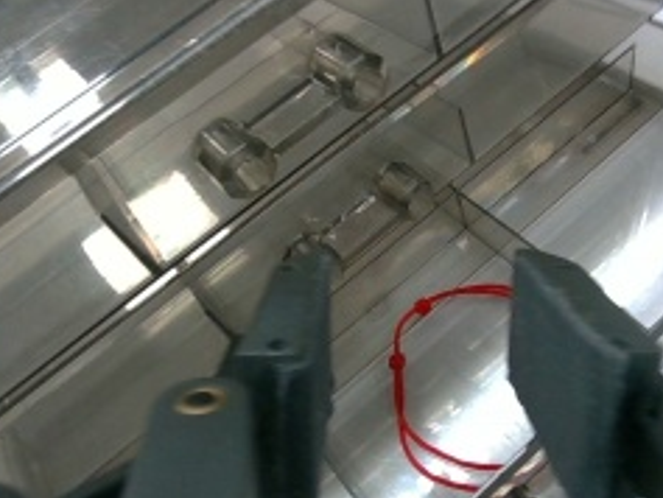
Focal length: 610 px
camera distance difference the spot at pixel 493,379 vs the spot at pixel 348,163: 3.2 cm
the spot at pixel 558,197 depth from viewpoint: 18.0 cm
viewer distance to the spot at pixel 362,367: 16.9 cm
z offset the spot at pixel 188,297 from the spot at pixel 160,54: 2.8 cm
